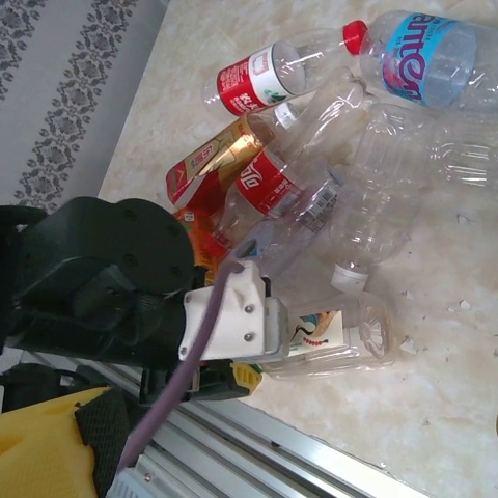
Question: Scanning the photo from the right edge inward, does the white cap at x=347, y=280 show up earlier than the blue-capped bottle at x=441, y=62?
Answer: No

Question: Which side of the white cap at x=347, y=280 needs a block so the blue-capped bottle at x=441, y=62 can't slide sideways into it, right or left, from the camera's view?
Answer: Right

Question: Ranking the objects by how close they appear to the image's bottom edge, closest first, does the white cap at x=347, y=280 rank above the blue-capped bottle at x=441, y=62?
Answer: Yes

